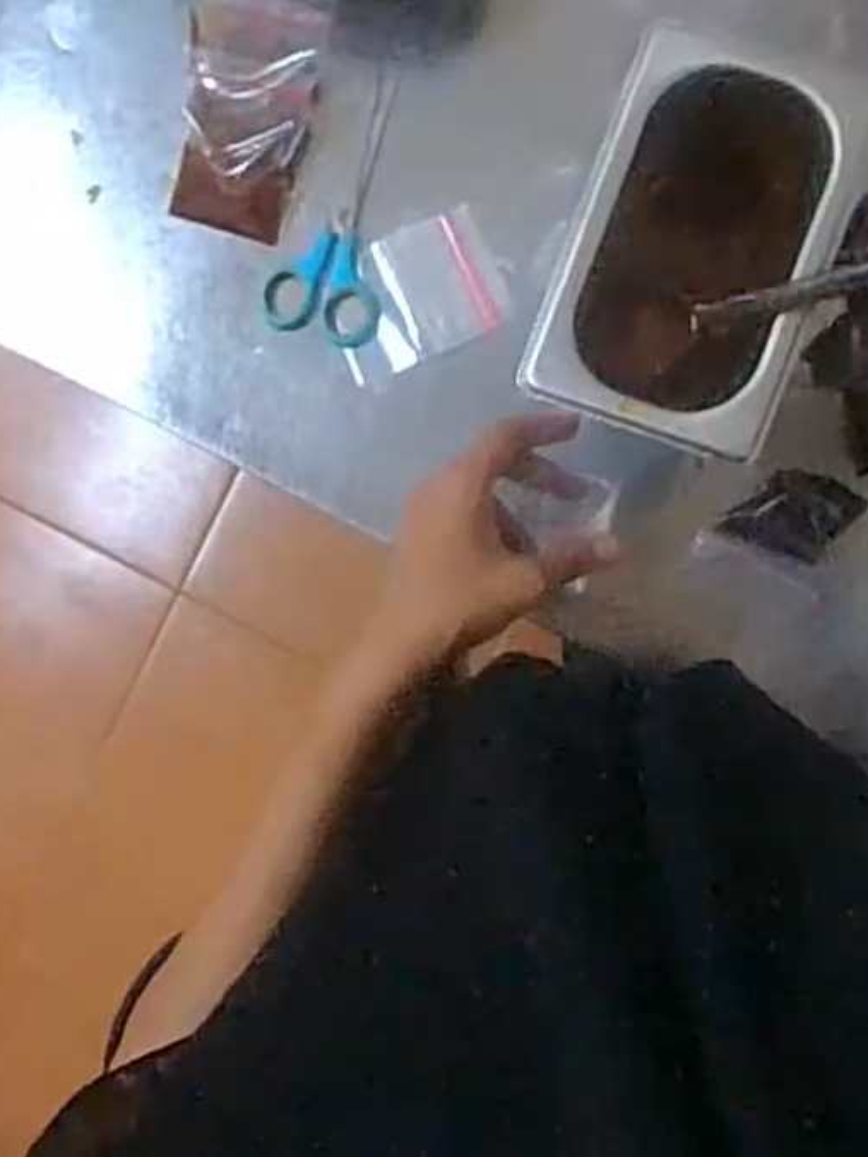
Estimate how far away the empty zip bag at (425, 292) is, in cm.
66.2
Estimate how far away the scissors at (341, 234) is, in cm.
66.7
